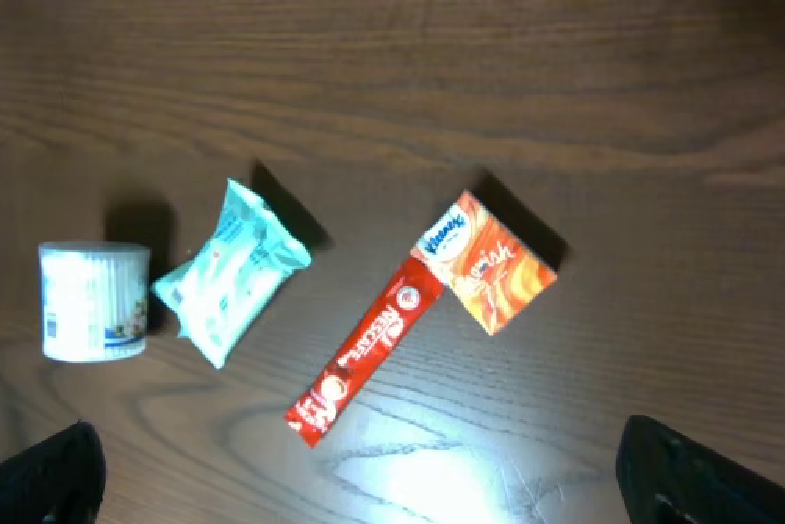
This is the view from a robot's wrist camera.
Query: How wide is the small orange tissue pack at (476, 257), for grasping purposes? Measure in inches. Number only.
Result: 1.8
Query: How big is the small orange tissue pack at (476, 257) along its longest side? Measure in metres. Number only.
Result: 0.069
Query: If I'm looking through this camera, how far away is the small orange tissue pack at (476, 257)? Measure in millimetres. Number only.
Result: 294
